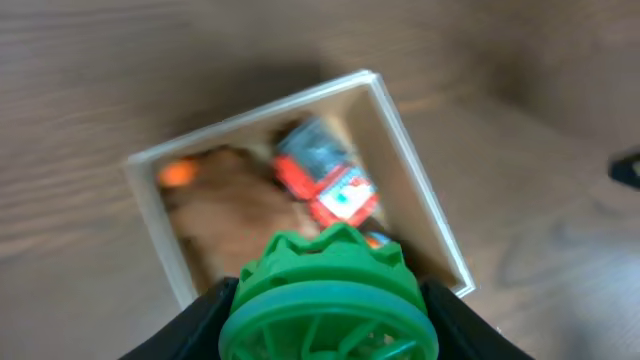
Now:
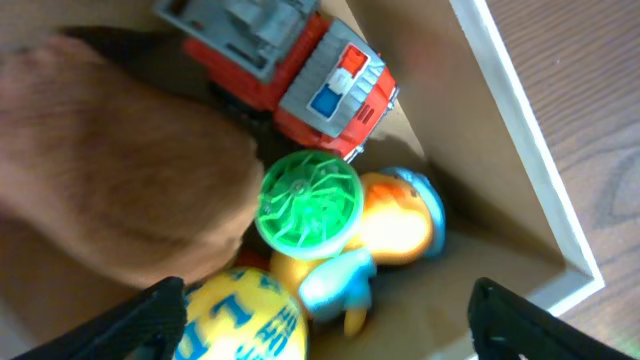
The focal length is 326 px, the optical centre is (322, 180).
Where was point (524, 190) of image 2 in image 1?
[434, 241]
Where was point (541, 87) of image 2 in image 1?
[456, 198]
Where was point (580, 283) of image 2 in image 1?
[461, 287]
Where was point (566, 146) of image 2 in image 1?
[473, 235]
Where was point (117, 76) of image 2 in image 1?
[249, 169]
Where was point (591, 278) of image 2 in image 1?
[465, 285]
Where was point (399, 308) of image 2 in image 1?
hidden
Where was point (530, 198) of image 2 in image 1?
[437, 245]
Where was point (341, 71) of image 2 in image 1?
[351, 178]
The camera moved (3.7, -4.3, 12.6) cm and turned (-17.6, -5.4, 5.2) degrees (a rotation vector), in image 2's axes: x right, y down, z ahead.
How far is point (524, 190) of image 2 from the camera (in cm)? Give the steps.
Same point in image 1: (434, 241)
Lens distortion: small
Corrected for the turn = (434, 241) rotated by (17.6, 5.4, -5.2) degrees = (470, 128)
Shift in y = 128 - 190 = -62 px
Pixels from centre = 128 - 180 = -52 px
Depth = (focal length × move down - pixels from centre × move ahead) / shift = (326 × (-4.3) - (-52) × 12.6) / (-62) = (-1401.8 - (-655.2)) / (-62) = -746.6 / (-62) = 12.0 cm
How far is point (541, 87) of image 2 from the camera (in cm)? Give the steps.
Same point in image 1: (456, 198)
Lens distortion: small
Corrected for the turn = (456, 198) rotated by (17.6, 5.4, -5.2) degrees = (496, 80)
Shift in x = 496 - 541 = -45 px
Pixels from centre = 496 - 322 = 174 px
Depth = (focal length × move right - pixels from centre × move ahead) / shift = (326 × 3.7 - 174 × 12.6) / (-45) = (1206.2 - 2192.4) / (-45) = -986.2 / (-45) = 21.9 cm
